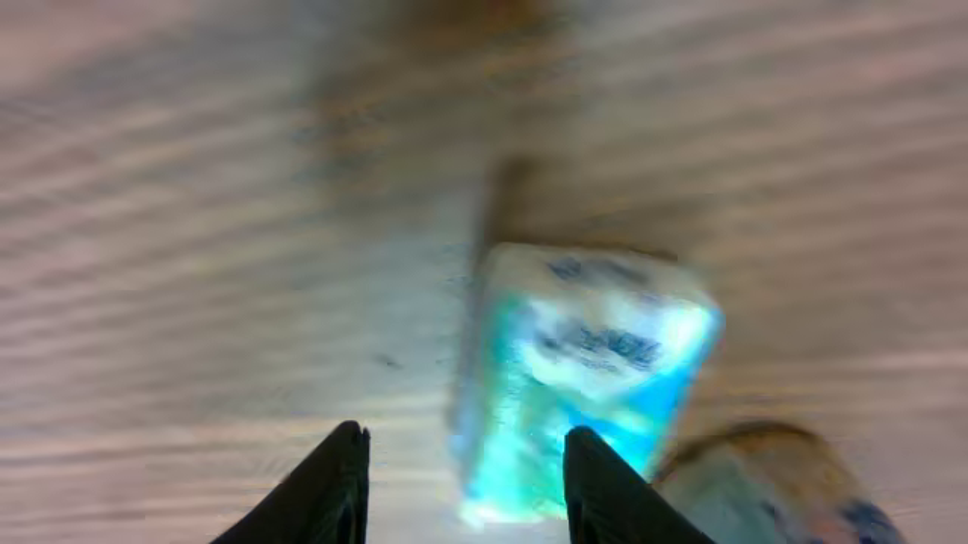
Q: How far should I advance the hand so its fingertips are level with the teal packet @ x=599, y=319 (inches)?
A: Close to 0.8 in.
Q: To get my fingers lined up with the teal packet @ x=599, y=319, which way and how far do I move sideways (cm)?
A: Probably 2.6 cm right.
